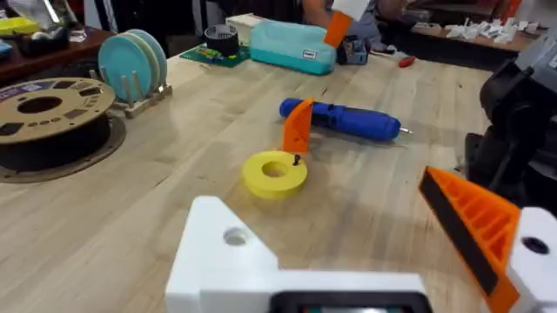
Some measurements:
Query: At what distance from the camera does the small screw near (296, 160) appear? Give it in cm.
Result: ~44.3 centimeters.
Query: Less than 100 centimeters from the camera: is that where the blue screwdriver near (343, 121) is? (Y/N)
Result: Y.
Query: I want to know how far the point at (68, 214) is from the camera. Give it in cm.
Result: ~37.7 centimeters.
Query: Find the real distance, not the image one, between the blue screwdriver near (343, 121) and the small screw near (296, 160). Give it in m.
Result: ~0.132 meters.
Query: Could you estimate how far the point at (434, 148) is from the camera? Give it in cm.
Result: ~51.9 centimeters.
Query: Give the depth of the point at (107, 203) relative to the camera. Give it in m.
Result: ~0.394 meters.
